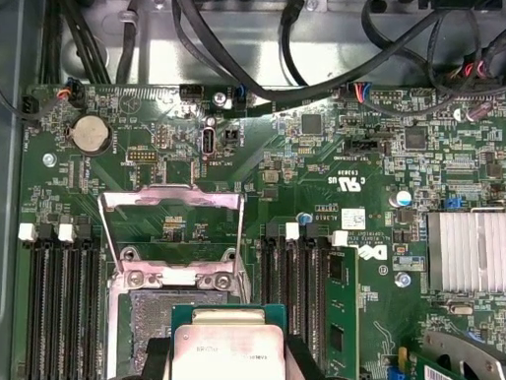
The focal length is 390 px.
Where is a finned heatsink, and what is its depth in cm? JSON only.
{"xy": [474, 247], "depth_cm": 19.9}
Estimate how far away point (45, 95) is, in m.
0.222
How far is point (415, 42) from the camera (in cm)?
22.2
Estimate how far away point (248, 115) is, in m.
0.219
